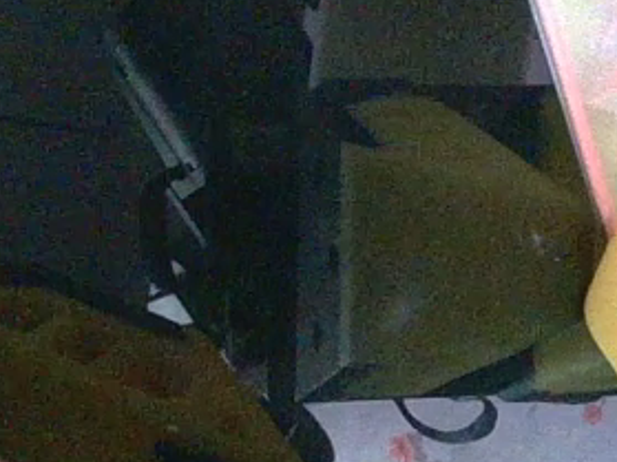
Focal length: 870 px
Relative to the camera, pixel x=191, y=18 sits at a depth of 7.6 centimeters.
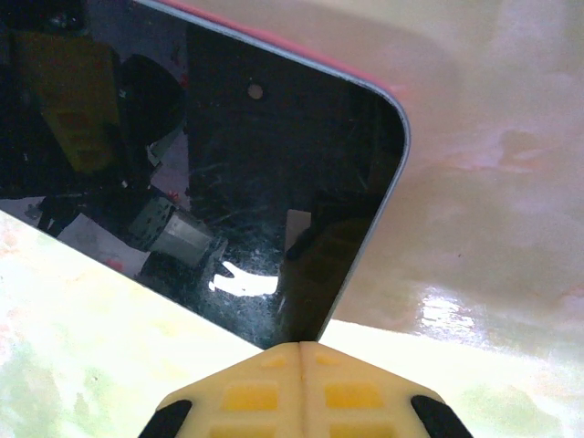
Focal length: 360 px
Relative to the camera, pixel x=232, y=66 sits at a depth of 8.8 centimeters.
